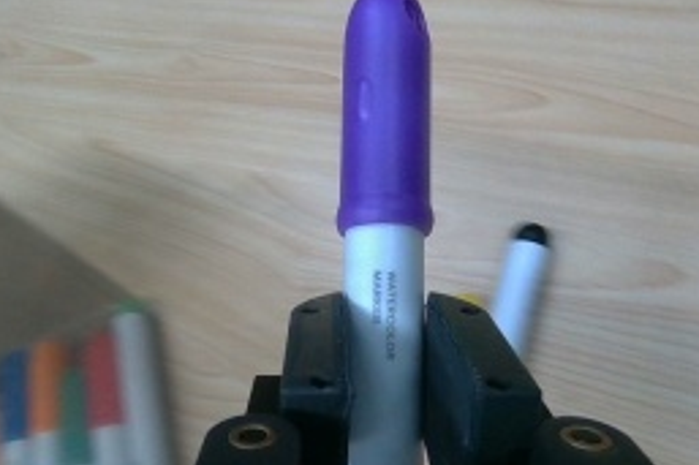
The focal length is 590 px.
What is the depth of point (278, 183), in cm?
28.2
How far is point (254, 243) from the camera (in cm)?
27.7
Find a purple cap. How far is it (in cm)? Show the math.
Position in the image: (387, 42)
Endpoints: (344, 114), (428, 114)
Size in pixels = 428 - 344 = 84 px
Actual size ≈ 1.5 cm
Distance = focal length * actual size / size in pixels = 590 * 1.5 / 84 = 10.5 cm
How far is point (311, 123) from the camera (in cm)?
28.6
